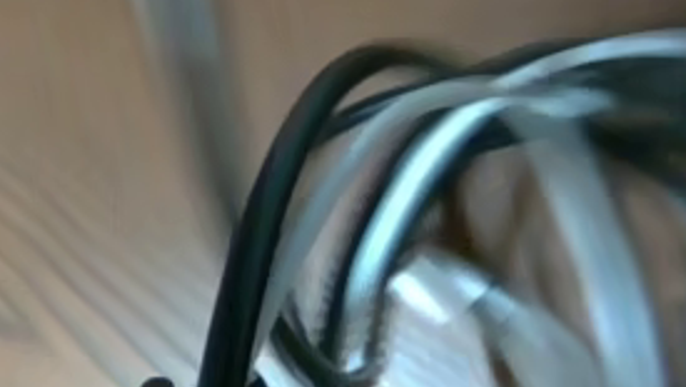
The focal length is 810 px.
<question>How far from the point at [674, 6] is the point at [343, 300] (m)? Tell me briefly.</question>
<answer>Approximately 0.099 m.</answer>
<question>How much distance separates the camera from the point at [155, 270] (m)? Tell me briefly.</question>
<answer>It's 0.234 m away.</answer>
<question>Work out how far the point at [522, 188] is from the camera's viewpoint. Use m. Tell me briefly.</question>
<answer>It's roughly 0.195 m from the lens.</answer>
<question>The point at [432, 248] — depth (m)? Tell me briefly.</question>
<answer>Close to 0.201 m.</answer>
